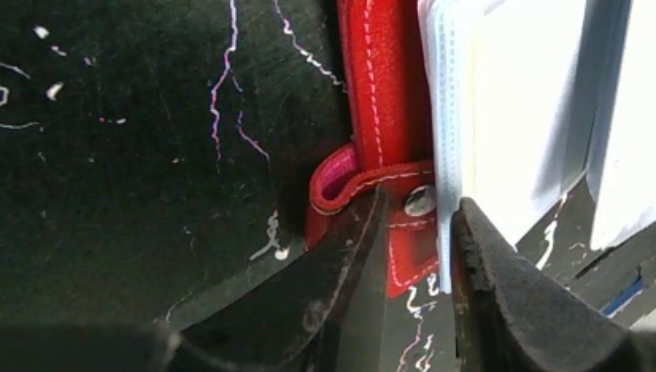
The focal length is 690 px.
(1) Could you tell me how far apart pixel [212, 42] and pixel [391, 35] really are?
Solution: 31 mm
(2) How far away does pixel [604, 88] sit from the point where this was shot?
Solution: 161 mm
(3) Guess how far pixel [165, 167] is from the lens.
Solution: 116 mm
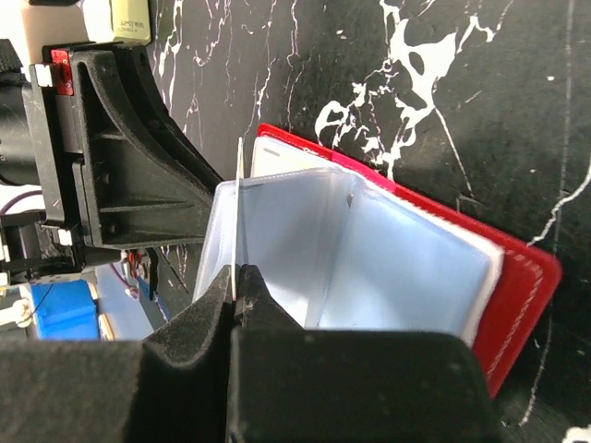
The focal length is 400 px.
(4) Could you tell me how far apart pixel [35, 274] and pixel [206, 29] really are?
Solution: 332 mm
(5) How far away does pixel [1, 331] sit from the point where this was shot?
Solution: 1238 mm
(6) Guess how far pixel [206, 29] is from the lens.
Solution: 264 mm
